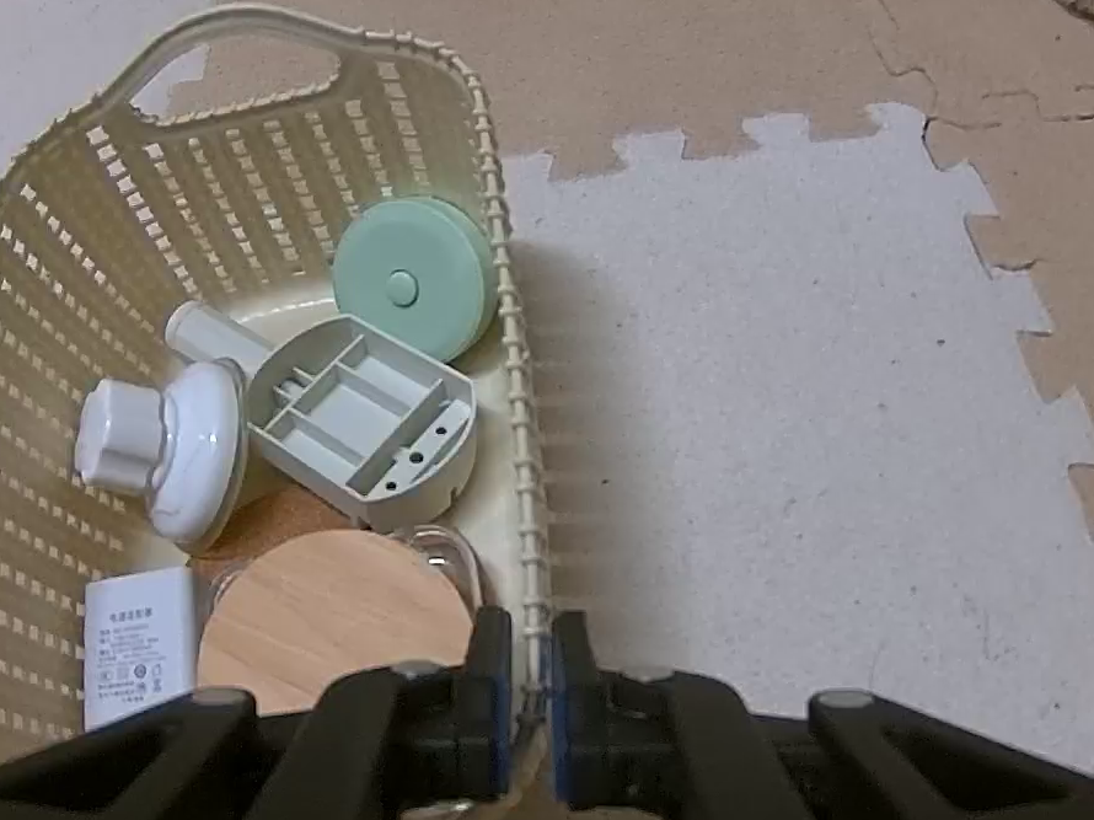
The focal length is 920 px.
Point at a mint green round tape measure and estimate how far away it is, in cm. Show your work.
Location: (411, 266)
Opposite edges: (388, 333), (452, 204)
Size in pixels = √((452 - 388)² + (333 - 204)²) = 144 px
True size ≈ 4.1 cm
Depth = focal length · true size / size in pixels = 920 · 4.1 / 144 = 26.2 cm
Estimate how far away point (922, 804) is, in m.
0.065
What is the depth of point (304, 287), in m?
0.289
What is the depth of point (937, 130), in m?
0.303
